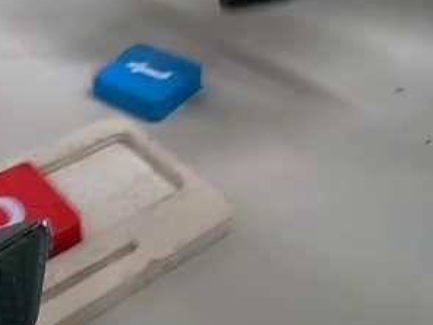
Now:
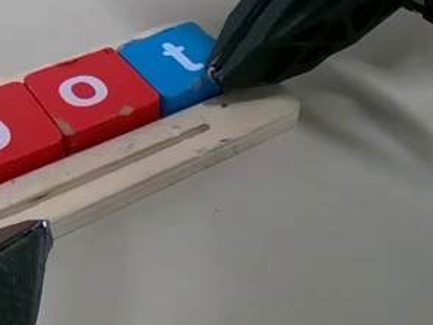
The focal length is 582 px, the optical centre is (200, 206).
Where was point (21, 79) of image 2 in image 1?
out of view
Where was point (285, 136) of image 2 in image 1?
[220, 245]
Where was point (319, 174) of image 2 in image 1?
[257, 288]
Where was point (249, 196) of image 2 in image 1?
[184, 322]
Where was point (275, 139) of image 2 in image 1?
[209, 250]
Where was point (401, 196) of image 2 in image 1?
[345, 305]
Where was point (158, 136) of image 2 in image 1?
[82, 262]
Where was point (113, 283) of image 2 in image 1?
out of view
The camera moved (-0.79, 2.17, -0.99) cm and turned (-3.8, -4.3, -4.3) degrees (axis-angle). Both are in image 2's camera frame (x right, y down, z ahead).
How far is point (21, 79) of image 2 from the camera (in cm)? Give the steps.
Same point in image 1: out of view, so can't triangulate
Depth by eye ≈ 17.2 cm
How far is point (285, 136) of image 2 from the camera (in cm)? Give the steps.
Same point in image 1: (220, 245)
Lens distortion: small
Without the rotation = (220, 245) rotated by (3.8, 4.3, 4.3) degrees = (262, 209)
Parallax in y = 209 − 136 = 73 px
Pixels from centre = 209 − 206 = 3 px
Depth = (focal length × move down − pixels from centre × move ahead) ÷ parallax = (582 × 2.17 − 3 × (-0.99)) ÷ 73 = (1262.94 − (-2.97)) ÷ 73 = 1265.91 ÷ 73 = 17.3 cm
